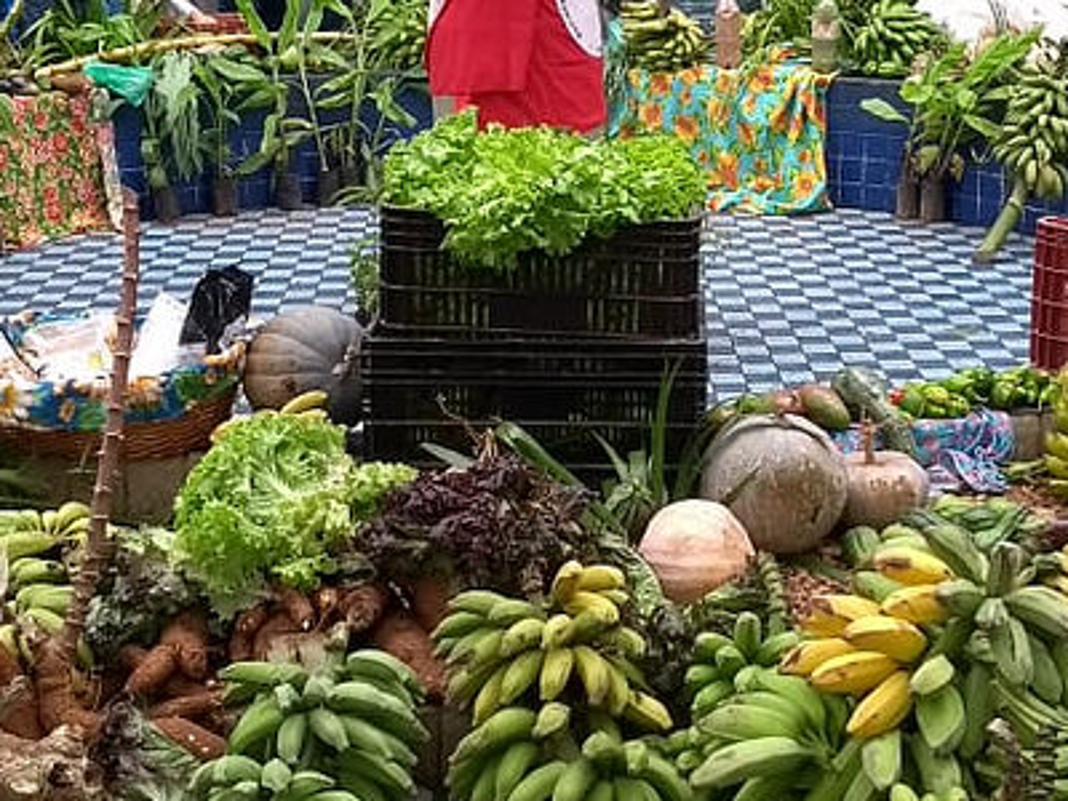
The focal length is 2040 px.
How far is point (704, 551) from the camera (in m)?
4.434
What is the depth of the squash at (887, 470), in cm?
484.8
